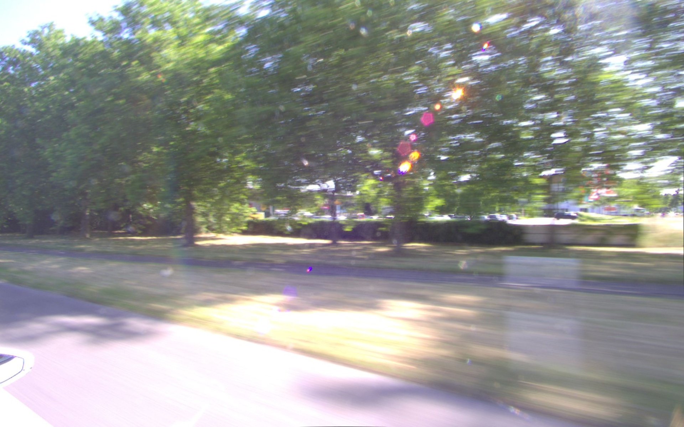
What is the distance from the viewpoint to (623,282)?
8.89 metres

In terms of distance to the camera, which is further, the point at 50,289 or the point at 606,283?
the point at 606,283

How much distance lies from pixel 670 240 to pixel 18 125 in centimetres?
4452

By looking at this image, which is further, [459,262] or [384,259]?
[384,259]

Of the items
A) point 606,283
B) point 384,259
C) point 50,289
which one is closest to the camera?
point 50,289

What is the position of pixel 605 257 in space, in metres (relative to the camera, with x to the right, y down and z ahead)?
(11.71, 1.58, 15.58)

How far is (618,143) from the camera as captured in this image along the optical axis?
17569mm

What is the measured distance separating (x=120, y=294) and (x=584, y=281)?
10944mm

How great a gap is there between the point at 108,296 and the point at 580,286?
10502 millimetres

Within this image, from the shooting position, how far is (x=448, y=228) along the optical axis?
24.6 meters

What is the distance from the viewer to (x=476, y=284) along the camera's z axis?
873 cm

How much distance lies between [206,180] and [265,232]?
20.2m

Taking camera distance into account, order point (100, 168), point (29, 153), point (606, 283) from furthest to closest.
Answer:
point (29, 153) → point (100, 168) → point (606, 283)

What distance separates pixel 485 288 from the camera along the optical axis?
765cm

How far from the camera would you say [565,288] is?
26.7 feet

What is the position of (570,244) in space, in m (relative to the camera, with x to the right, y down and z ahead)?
(13.52, 1.38, 20.76)

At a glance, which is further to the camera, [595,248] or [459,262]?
[595,248]

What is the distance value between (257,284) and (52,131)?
91.9 ft

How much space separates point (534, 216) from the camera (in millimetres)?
23232

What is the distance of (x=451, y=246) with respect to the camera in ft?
75.1

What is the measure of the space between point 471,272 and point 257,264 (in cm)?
745

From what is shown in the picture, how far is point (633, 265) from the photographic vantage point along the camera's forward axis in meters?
12.5

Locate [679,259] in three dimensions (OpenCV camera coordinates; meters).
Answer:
(13.81, 1.55, 14.31)
